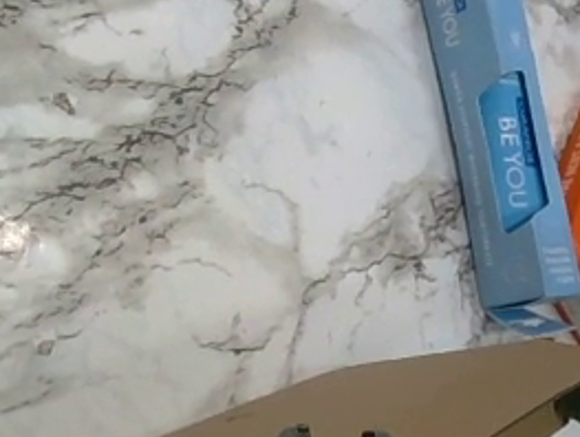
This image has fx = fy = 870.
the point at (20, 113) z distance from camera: 9.6 in
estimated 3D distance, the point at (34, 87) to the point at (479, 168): 8.0 in
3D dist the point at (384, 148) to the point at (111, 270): 5.8 in
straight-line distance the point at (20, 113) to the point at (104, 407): 3.2 in
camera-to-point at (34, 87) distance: 9.8 in
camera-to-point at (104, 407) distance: 9.2 in
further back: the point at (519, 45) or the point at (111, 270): The point at (519, 45)
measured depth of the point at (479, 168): 15.0 in
